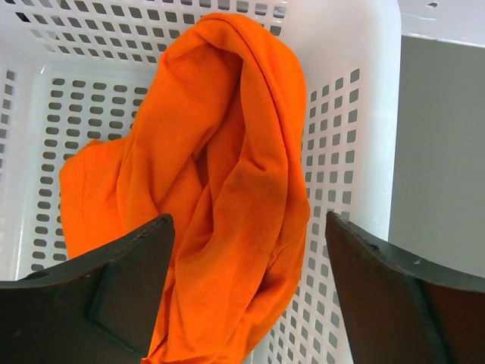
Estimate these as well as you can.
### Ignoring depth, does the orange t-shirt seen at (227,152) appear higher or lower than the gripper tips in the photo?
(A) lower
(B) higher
B

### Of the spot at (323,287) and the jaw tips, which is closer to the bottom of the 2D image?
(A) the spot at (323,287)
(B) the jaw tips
A

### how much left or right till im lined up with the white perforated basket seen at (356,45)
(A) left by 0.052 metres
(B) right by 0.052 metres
B

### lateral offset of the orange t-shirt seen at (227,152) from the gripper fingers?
left by 0.012 metres

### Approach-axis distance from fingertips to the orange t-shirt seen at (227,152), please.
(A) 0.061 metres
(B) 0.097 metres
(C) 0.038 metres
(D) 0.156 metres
C

